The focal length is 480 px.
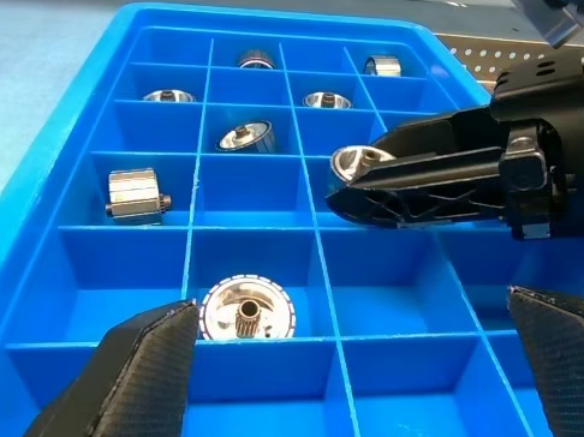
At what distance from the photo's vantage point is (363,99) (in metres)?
0.308

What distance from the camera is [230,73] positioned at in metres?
0.306

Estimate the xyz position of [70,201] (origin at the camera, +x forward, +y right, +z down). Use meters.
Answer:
(0.194, -0.089, -0.007)

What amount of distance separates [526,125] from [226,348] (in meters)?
0.123

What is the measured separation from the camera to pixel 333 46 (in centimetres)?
35.8

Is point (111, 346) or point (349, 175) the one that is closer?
point (111, 346)

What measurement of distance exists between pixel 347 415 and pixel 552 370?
0.068 metres

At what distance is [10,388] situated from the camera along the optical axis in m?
0.137

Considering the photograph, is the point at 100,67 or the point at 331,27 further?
the point at 331,27

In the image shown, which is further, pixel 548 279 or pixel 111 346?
pixel 548 279

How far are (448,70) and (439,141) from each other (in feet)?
0.382

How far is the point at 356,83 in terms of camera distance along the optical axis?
1.060 ft

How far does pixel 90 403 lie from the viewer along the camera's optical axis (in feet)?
0.209

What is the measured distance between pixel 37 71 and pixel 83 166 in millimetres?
203

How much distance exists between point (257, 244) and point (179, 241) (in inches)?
1.22

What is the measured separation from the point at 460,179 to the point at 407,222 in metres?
0.032

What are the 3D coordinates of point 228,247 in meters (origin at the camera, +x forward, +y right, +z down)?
(0.194, -0.026, 0.012)

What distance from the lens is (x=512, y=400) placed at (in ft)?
0.460

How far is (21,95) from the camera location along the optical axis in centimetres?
33.3

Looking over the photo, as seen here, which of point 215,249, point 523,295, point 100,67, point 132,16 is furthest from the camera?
point 132,16

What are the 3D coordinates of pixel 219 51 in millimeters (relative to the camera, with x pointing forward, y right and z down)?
(343, -51, -118)

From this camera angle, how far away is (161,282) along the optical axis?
201mm

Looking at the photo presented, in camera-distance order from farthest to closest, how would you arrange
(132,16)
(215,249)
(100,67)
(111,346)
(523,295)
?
(132,16) → (100,67) → (215,249) → (523,295) → (111,346)
